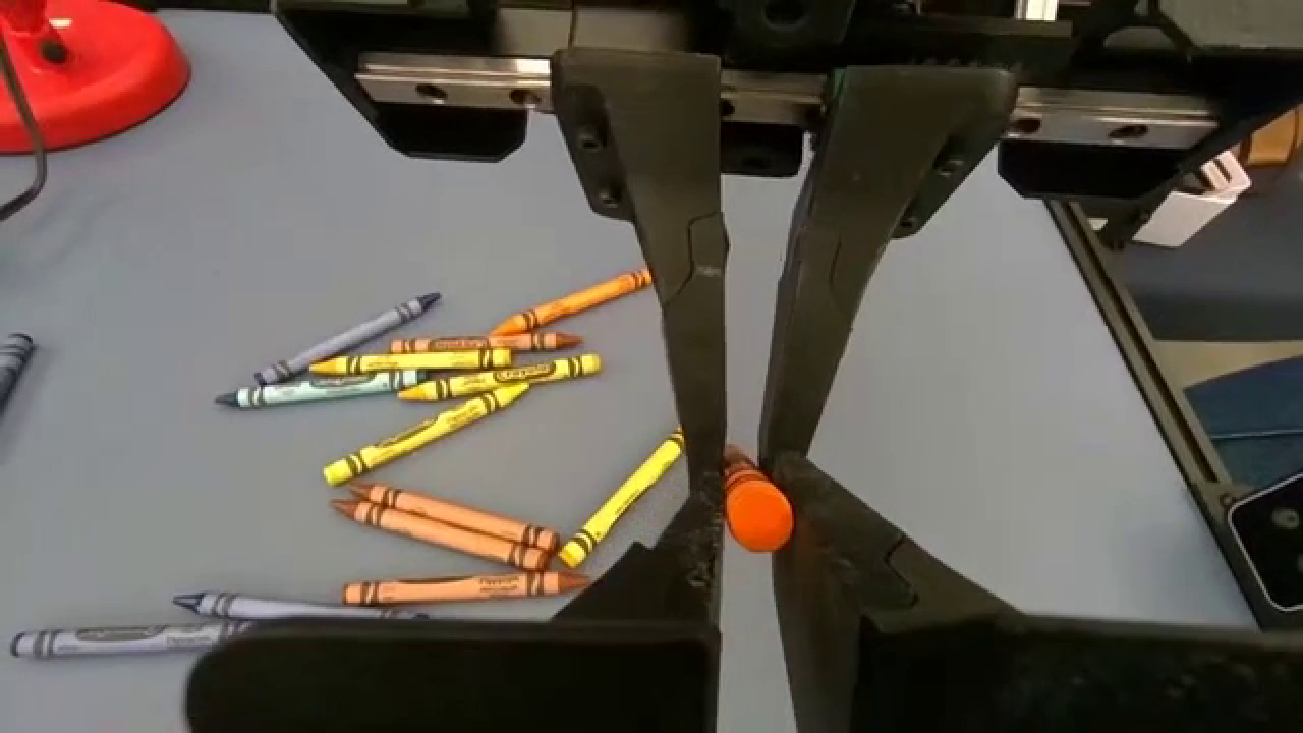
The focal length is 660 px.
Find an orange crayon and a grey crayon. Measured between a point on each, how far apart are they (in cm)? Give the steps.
Orange crayon: pixel (400, 522), depth ≈ 25.9 cm
Grey crayon: pixel (400, 314), depth ≈ 32.4 cm
Gap across the image ≈ 9.1 cm
Depth gap = 32.4 - 25.9 = 6.5 cm
Distance = √(gap across the image² + depth gap²) = √(9.1² + 6.5²) = 11.2 cm
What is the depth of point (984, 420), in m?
0.308
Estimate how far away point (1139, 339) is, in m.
0.343
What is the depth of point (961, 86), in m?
0.105
